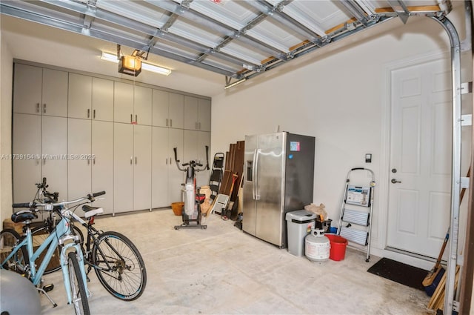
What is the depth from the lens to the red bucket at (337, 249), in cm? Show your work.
Opposite edges: (335, 234), (335, 261)
Real size across the line of sight ≈ 35.1 cm
Apparent size = 261 - 234 = 27 px
Focal length ≈ 220 px
Distance = focal length * real size / apparent size = 220 * 35.1 / 27 = 286.0 cm
